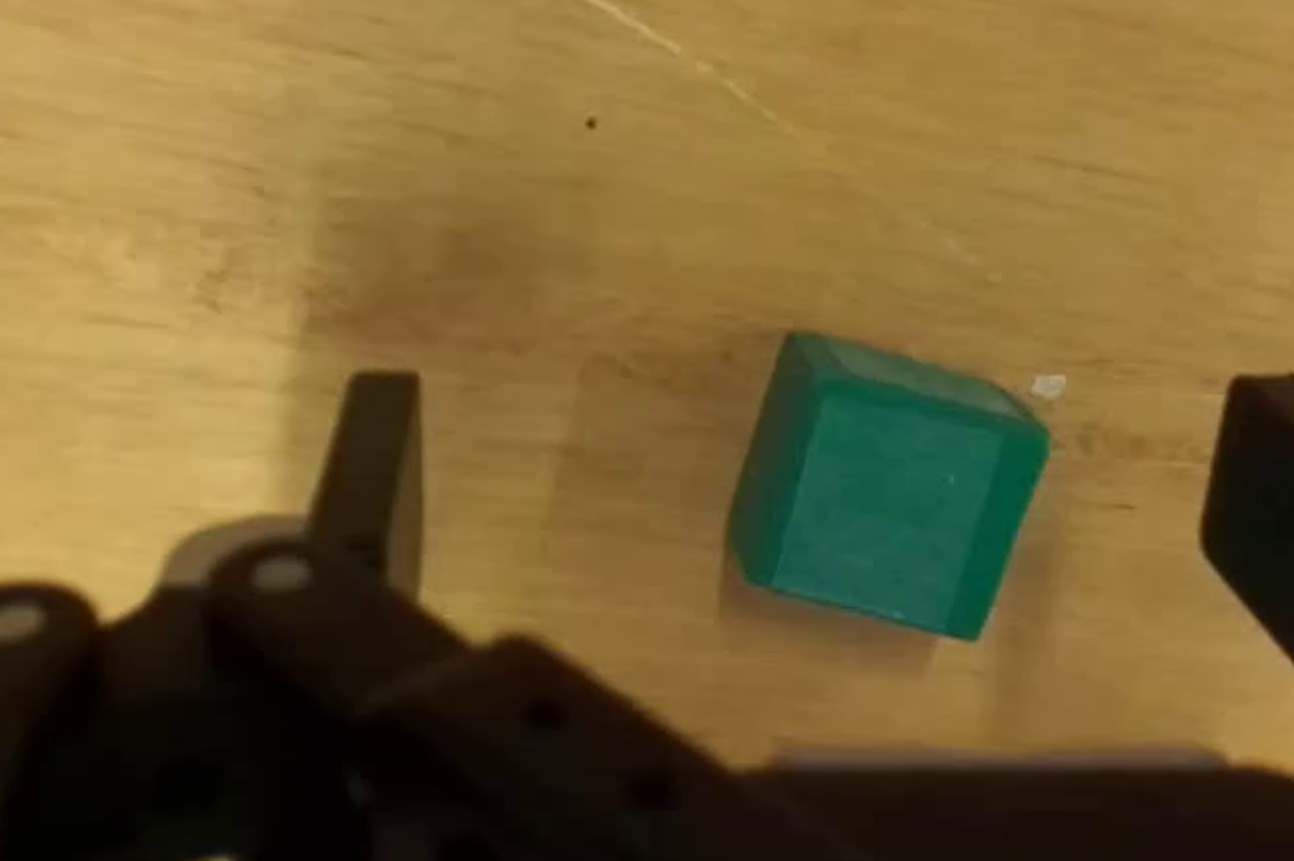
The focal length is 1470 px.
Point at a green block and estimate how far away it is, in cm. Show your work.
Position in the image: (896, 447)
Edge pixels: (749, 447), (1018, 526)
Size in the image = √((1018 - 749)² + (526 - 447)²) = 280 px
True size ≈ 3.9 cm
Depth = focal length · true size / size in the image = 1470 · 3.9 / 280 = 20.5 cm
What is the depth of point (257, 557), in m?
0.114
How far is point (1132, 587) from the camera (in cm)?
22.8
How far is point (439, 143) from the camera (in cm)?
21.2
